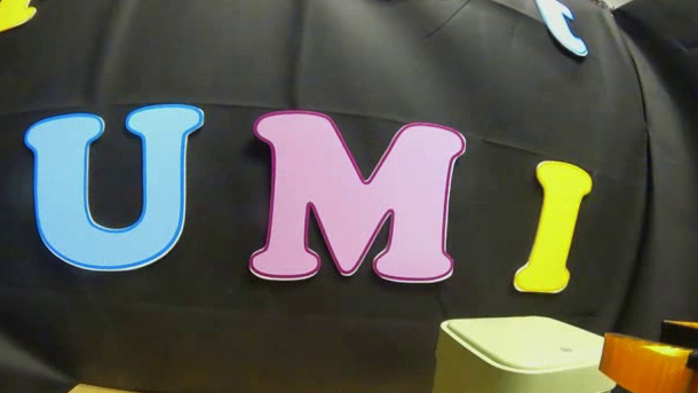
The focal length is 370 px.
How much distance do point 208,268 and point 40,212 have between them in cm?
34.2

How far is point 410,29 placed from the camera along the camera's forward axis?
66.5 cm

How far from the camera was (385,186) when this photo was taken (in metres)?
0.617

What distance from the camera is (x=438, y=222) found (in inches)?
24.83

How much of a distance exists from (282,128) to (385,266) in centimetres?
30.9

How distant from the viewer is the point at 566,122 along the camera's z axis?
722 mm

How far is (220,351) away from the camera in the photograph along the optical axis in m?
0.585

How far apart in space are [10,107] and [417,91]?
779 millimetres

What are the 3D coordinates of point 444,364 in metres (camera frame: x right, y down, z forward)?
(0.128, 0.231, 0.411)

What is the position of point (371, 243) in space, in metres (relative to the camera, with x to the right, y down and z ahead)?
(0.037, 0.087, 0.612)

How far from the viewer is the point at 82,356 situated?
531 millimetres

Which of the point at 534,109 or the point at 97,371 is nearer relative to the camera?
the point at 97,371

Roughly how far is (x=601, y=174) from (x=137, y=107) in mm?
975

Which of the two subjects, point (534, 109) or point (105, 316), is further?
point (534, 109)

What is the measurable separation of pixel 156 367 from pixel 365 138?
619mm

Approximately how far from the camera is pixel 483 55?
689mm

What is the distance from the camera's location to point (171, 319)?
561 millimetres

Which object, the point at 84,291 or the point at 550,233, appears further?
the point at 550,233

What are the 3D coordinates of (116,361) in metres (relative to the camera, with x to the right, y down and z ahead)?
(-0.454, 0.346, 0.548)

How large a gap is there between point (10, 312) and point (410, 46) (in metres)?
0.973

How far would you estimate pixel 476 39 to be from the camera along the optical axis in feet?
2.262
